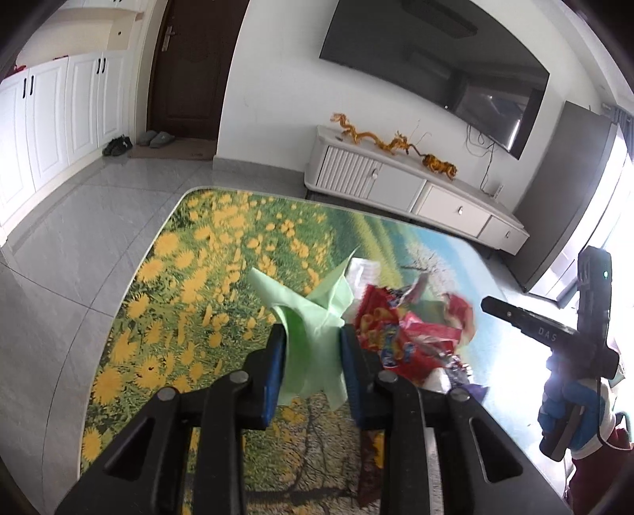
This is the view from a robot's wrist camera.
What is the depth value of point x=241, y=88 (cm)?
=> 108.6
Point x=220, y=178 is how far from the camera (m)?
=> 1.355
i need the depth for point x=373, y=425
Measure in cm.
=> 6.2
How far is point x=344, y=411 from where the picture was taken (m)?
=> 0.173
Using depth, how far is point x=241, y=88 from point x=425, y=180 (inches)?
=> 46.4
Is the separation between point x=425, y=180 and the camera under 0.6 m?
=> no
